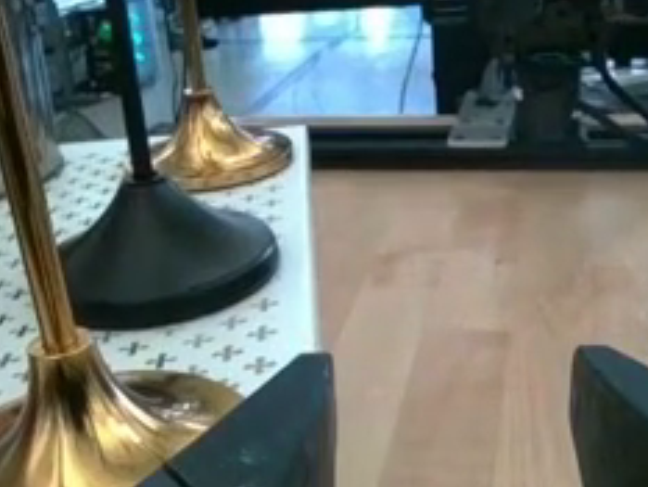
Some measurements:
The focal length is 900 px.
please estimate depth for the surface at 140,109
(in millimeters)
255 mm
Between the surface at 287,146 and the surface at 349,137, which is nearer the lens?
The surface at 287,146
The surface at 638,162: less than 1000 mm from camera? Reply YES or NO.
YES
Give the 3D distance separating the surface at 638,162 and the surface at 404,338. (in millimeters)
336 mm
If you stretched a string from the surface at 349,137 straight to the surface at 287,146, how long would it be, in millimeters?
470 mm
The surface at 404,338 is how far from the camera, in millimeters?
508 mm
